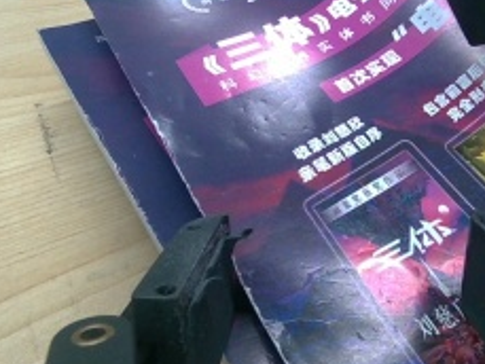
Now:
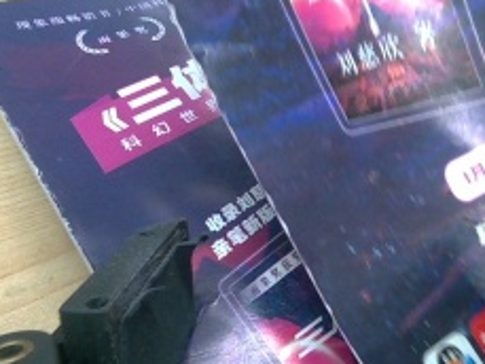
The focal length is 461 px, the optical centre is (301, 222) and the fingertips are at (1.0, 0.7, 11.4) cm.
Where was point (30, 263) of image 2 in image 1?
[109, 251]
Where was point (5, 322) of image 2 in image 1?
[88, 304]
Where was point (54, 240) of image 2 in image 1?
[129, 230]
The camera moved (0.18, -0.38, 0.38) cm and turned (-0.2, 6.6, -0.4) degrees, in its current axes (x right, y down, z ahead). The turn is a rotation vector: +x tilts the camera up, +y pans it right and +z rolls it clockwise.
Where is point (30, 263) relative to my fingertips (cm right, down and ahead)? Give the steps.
In image 1: (109, 251)
Lens distortion: small
With the camera's turn undone = (109, 251) rotated by (0.2, -6.6, 0.4) degrees = (43, 249)
Parallax in y = 249 − 263 = -14 px
Pixels from centre = 249 − 222 = 27 px
Depth = (focal length × move down − pixels from centre × move ahead) / parallax = (461 × (-0.38) − 27 × 0.38) / (-14) = (-175.18 − 10.26) / (-14) = -185.44 / (-14) = 13.2 cm
Right of the camera = (x − centre x) × depth / focal length = (30 − 301) × 13.2 / 461 = -7.8 cm
Down from the camera = (y − centre y) × depth / focal length = (263 − 222) × 13.2 / 461 = 1.2 cm
From the fingertips = (right, down, depth) − fingertips = (-7.8, 1.2, 13.2) − (1.0, 0.7, 11.4) = (-8.8, 0.5, 1.8) cm
Between the fingers? no
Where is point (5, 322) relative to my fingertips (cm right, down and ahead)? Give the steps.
In image 1: (88, 304)
Lens distortion: small
With the camera's turn undone = (88, 304) rotated by (0.2, -6.6, 0.4) degrees = (19, 306)
Parallax in y = 306 − 322 = -16 px
Pixels from centre = 306 − 222 = 84 px
Depth = (focal length × move down − pixels from centre × move ahead) / parallax = (461 × (-0.38) − 84 × 0.38) / (-16) = (-175.18 − 31.92) / (-16) = -207.1 / (-16) = 12.9 cm
Right of the camera = (x − centre x) × depth / focal length = (5 − 301) × 12.9 / 461 = -8.3 cm
Down from the camera = (y − centre y) × depth / focal length = (322 − 222) × 12.9 / 461 = 2.8 cm
From the fingertips = (right, down, depth) − fingertips = (-8.3, 2.8, 12.9) − (1.0, 0.7, 11.4) = (-9.3, 2.1, 1.5) cm
Between the fingers? no
